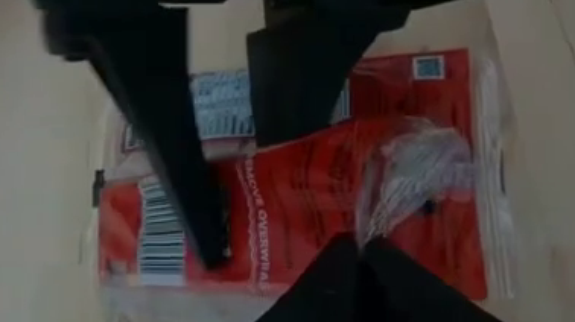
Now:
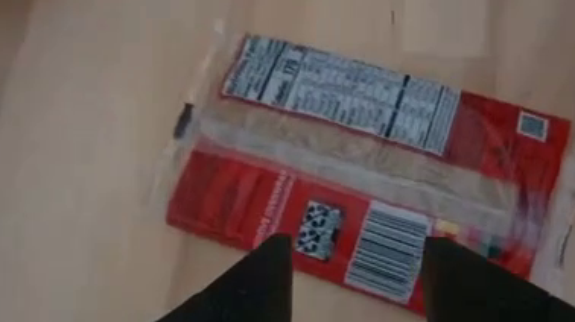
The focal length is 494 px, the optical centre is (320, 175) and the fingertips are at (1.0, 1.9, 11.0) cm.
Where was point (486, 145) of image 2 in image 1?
[388, 102]
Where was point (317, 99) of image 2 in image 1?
[213, 120]
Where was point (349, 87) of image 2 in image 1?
[240, 97]
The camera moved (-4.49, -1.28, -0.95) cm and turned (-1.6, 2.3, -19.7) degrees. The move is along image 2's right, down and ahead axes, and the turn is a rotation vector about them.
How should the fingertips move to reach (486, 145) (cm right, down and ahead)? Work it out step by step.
In image 1: (388, 102)
Lens distortion: small
Corrected for the turn = (388, 102) rotated by (1.6, -2.3, 19.7) degrees = (391, 112)
Shift in x = 391 − 486 = -95 px
Pixels from centre = 391 − 320 = 71 px
Depth = (focal length × move right − pixels from centre × move ahead) ÷ shift = (494 × (-4.49) − 71 × (-0.95)) ÷ (-95) = (-2218.06 − (-67.45)) ÷ (-95) = -2150.61 ÷ (-95) = 22.6 cm
Right of the camera = (x − centre x) × depth ÷ focal length = (486 − 320) × 22.6 ÷ 494 = 7.6 cm
Down from the camera = (y − centre y) × depth ÷ focal length = (145 − 175) × 22.6 ÷ 494 = -1.4 cm
From the fingertips = (right, down, depth) − fingertips = (7.6, -1.4, 22.6) − (1.0, 1.9, 11.0) = (6.6, -3.3, 11.6) cm
Is that point where the fingertips would close? no
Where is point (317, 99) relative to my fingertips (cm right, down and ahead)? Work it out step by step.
In image 1: (213, 120)
Lens distortion: small
Corrected for the turn = (213, 120) rotated by (1.6, -2.3, 19.7) degrees = (220, 69)
Shift in x = 220 − 317 = -97 px
Pixels from centre = 220 − 320 = -100 px
Depth = (focal length × move right − pixels from centre × move ahead) ÷ shift = (494 × (-4.49) − (-100) × (-0.95)) ÷ (-97) = (-2218.06 − 95) ÷ (-97) = -2313.06 ÷ (-97) = 23.8 cm
Right of the camera = (x − centre x) × depth ÷ focal length = (317 − 320) × 23.8 ÷ 494 = -0.1 cm
Down from the camera = (y − centre y) × depth ÷ focal length = (99 − 175) × 23.8 ÷ 494 = -3.7 cm
From the fingertips = (right, down, depth) − fingertips = (-0.1, -3.7, 23.8) − (1.0, 1.9, 11.0) = (-1.1, -5.6, 12.8) cm
Is that point where the fingertips would close? no
